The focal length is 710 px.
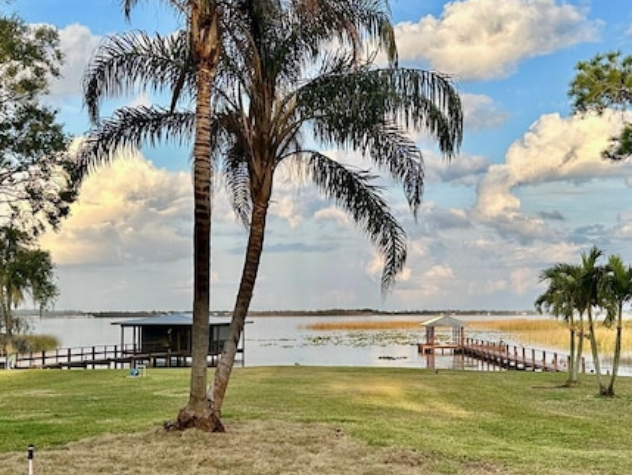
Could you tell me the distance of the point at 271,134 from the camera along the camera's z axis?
34.1ft

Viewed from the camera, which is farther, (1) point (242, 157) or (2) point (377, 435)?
(1) point (242, 157)

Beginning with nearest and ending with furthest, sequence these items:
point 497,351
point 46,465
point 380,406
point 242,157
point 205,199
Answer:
1. point 46,465
2. point 205,199
3. point 242,157
4. point 380,406
5. point 497,351

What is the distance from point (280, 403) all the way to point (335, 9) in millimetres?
7588

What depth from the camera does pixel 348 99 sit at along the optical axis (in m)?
9.79

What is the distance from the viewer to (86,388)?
17.6 meters

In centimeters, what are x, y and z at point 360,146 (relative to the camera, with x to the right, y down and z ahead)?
(64, -131, 1034)

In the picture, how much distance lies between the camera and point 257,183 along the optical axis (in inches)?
410

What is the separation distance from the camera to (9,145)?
23.4 meters

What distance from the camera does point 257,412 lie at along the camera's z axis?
12434 mm

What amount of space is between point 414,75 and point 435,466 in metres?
5.14

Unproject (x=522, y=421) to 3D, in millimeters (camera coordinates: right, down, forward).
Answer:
(3728, 3317, 12688)

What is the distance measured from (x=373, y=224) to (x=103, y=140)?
432 cm

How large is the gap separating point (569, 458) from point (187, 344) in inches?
1272

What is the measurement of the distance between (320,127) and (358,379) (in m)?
11.6

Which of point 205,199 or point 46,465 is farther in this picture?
point 205,199

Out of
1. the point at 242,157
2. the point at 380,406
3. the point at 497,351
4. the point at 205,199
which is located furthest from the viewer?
the point at 497,351

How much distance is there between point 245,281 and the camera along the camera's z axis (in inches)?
412

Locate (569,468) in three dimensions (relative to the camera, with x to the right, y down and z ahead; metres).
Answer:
(2.92, 2.66, 8.07)

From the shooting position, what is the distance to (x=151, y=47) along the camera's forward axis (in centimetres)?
1086

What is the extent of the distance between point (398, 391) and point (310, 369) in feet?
27.9

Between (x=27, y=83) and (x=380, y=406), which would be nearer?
(x=380, y=406)

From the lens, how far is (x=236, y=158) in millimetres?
12105
